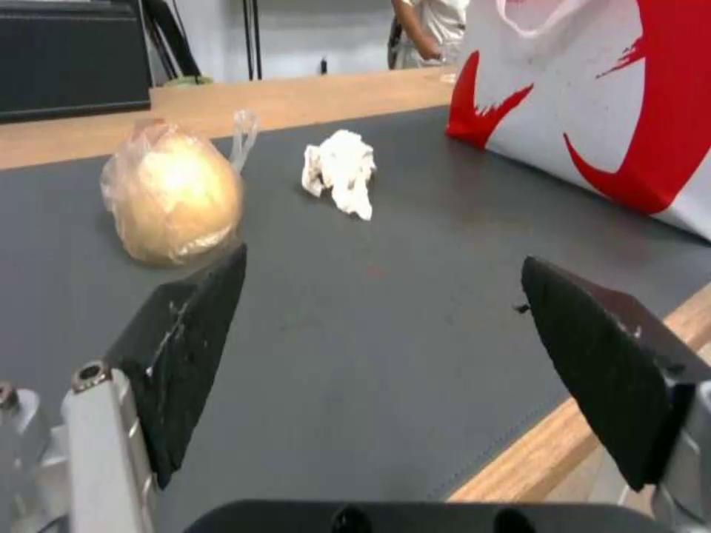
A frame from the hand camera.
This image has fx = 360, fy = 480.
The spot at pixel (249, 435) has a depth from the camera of 16.4 centimetres.
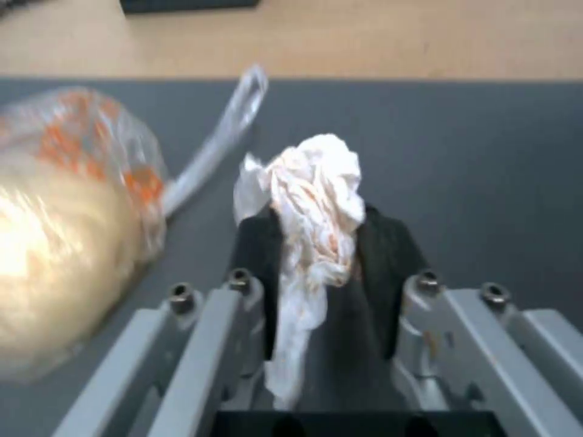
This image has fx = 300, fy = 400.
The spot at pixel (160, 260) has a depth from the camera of 15.4 centimetres.
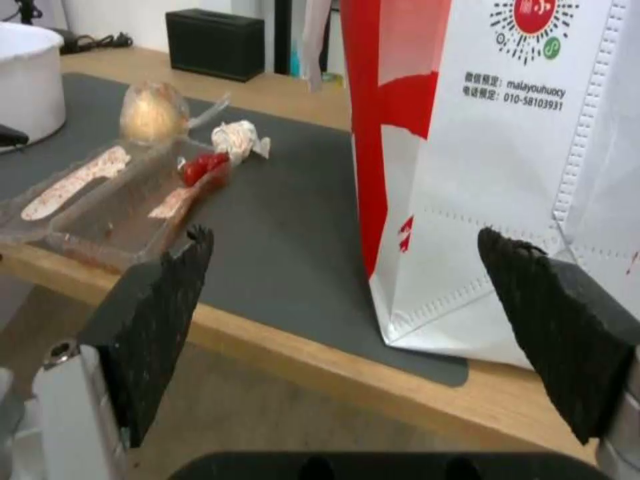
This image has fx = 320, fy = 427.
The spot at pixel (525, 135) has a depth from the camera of 20.4 centimetres.
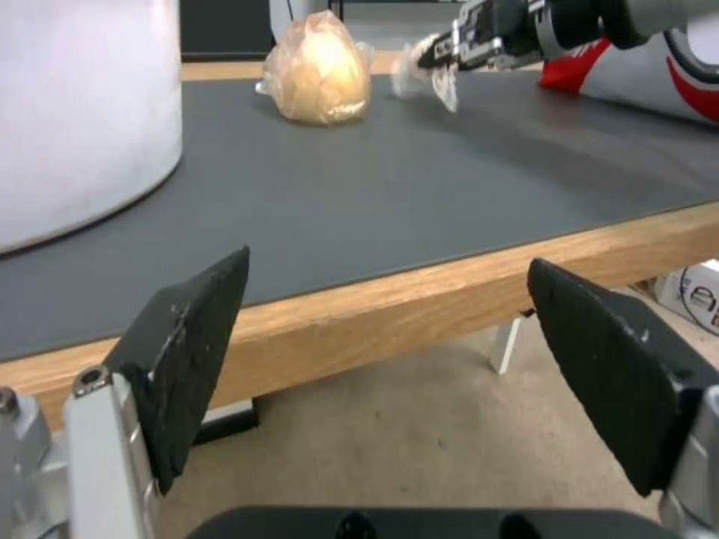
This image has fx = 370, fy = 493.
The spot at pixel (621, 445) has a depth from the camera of 8.6 centimetres.
